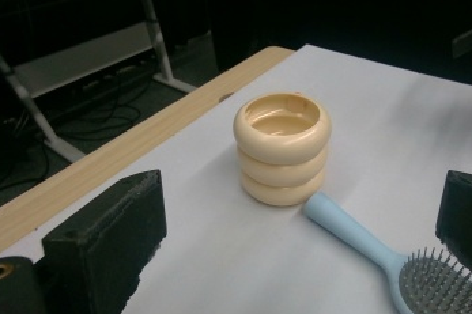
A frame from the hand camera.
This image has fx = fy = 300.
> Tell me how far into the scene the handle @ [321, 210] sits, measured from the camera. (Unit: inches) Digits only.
12.1
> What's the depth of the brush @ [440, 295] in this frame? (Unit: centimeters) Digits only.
24.4
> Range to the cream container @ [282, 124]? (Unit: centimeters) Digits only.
36.1
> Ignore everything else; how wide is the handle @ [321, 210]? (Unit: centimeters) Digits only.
2.2
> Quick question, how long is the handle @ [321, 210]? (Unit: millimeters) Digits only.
100
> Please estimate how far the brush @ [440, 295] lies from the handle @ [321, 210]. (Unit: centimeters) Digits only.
12.6
